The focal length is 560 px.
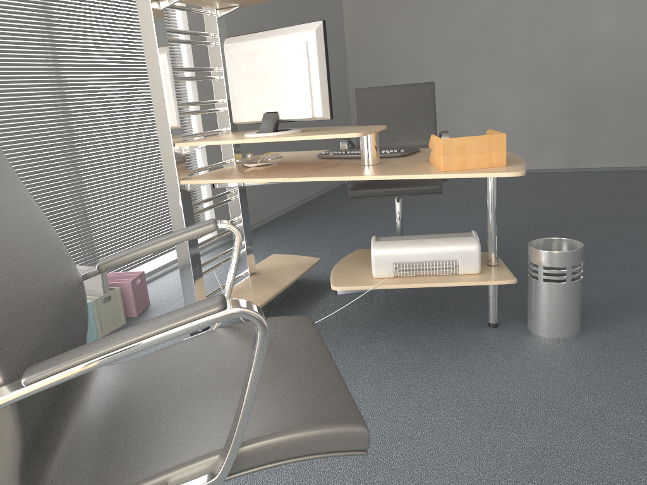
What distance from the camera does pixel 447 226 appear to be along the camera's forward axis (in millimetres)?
4175

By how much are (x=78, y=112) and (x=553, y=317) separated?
2.60m

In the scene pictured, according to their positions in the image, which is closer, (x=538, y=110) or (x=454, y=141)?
(x=454, y=141)

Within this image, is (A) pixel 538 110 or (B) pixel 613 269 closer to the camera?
(B) pixel 613 269

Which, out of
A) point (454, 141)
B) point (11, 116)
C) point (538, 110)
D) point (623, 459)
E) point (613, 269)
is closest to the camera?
point (623, 459)

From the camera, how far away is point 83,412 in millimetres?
1057

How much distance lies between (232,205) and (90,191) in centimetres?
88

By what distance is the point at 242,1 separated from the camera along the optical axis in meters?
2.47

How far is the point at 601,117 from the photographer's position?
576cm

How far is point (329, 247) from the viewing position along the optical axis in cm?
390

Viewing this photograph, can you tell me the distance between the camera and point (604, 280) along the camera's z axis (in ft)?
9.34

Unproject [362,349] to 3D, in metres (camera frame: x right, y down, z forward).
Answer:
(0.16, 0.44, 2.32)

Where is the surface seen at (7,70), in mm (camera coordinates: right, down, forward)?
(-1499, -818, 2661)

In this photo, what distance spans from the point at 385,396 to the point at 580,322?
3.06ft

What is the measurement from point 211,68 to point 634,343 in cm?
217

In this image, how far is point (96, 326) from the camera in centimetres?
266

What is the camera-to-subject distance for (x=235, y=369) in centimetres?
107

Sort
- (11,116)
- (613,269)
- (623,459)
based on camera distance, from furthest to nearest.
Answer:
(613,269)
(11,116)
(623,459)

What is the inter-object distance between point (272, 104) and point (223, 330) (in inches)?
51.8

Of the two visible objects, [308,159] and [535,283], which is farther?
[308,159]

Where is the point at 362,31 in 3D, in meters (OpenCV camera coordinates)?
(0.45, -2.42, 6.44)

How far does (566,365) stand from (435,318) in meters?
0.65

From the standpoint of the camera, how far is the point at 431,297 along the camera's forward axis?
283 cm
